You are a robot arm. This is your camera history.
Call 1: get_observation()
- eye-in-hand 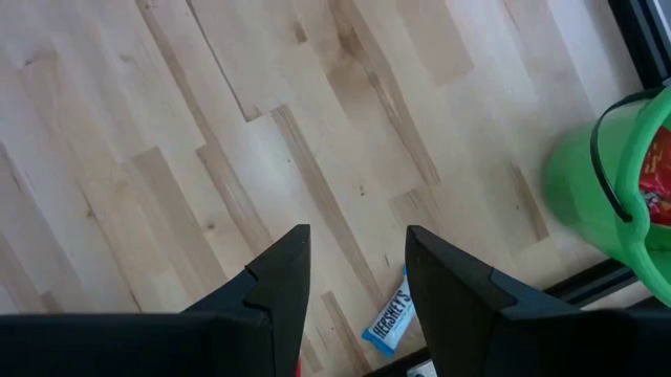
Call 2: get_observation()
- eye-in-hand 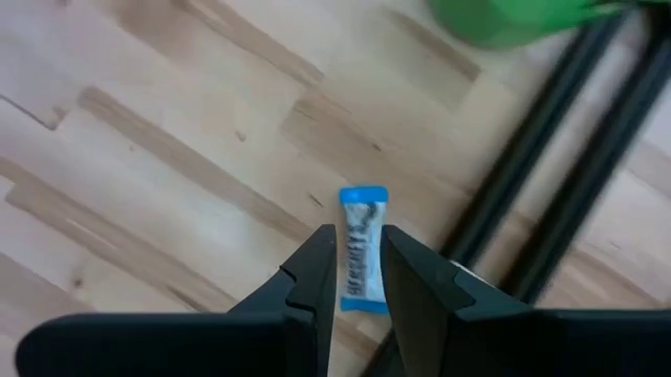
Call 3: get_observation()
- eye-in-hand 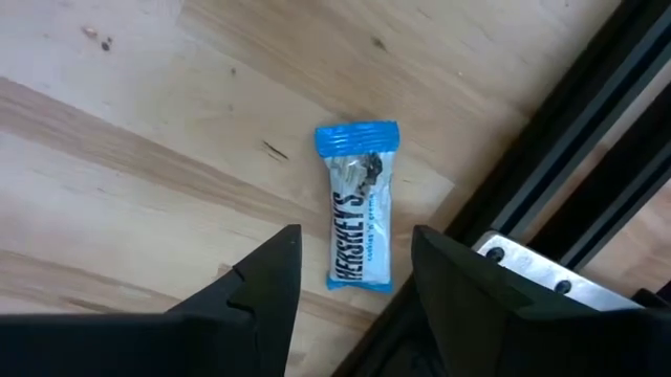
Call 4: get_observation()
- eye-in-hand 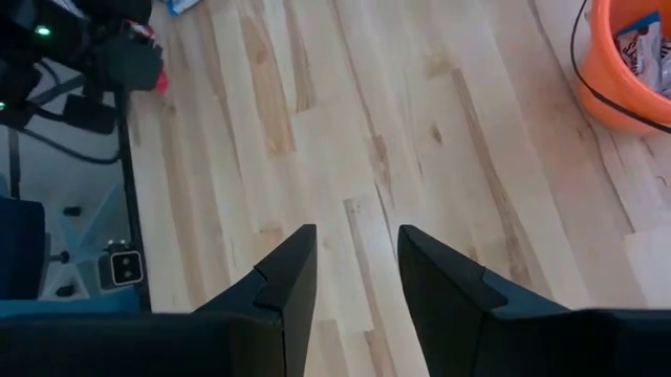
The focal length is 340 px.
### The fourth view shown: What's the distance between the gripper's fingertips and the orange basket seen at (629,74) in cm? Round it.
about 24 centimeters

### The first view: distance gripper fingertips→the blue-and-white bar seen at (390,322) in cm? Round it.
about 25 centimeters

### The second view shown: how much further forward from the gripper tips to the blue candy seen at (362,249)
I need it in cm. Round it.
about 11 centimeters

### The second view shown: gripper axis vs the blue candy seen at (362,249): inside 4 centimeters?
no

